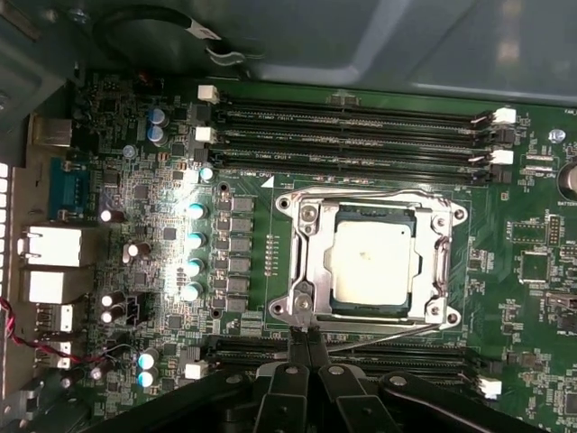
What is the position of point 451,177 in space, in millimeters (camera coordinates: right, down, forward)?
(89, -25, 192)

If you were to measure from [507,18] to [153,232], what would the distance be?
0.179 m

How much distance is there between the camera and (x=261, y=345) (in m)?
0.189

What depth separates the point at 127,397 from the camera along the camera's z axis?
7.48 inches

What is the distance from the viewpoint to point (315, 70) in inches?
7.18

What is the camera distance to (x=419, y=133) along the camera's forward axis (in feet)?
0.627

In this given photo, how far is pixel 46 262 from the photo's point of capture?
0.158 meters

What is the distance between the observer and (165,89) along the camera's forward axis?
0.621ft

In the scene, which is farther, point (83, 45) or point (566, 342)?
point (566, 342)

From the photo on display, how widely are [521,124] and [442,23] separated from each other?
0.101 m

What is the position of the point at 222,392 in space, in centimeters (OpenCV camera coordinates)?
(-1.8, 4.6, 9.7)

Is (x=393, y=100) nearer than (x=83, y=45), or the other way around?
(x=83, y=45)

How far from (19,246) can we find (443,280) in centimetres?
20.4

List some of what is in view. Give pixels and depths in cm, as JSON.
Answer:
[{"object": "cpu", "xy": [371, 261], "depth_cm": 18.5}]

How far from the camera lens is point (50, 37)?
0.127m

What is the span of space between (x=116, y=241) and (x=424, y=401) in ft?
0.534

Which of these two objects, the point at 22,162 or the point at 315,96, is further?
the point at 315,96

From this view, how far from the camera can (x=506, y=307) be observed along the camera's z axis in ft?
0.643
